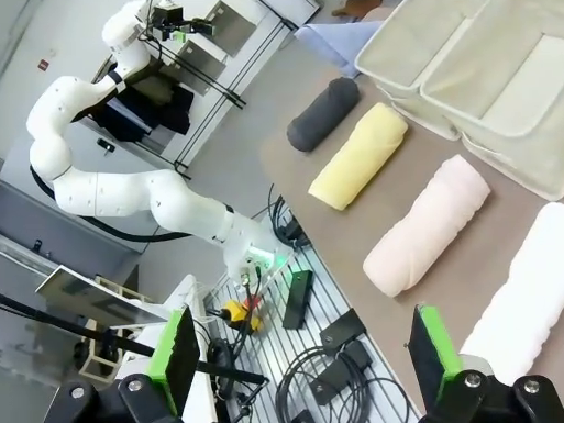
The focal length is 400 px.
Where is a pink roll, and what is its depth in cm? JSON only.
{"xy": [455, 192], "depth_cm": 52.1}
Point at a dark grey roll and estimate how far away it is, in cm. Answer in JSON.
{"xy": [333, 104], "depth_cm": 90.5}
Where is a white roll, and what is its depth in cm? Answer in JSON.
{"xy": [509, 335], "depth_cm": 36.2}
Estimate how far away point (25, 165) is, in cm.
397.2
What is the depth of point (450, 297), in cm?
52.5
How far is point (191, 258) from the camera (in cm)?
346.8
